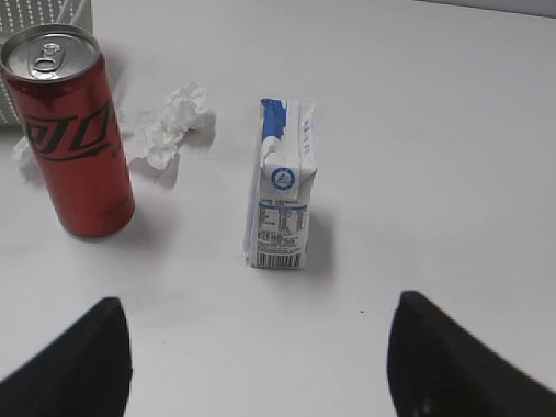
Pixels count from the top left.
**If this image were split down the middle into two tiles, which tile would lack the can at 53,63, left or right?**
right

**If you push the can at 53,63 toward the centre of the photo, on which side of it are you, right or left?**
left

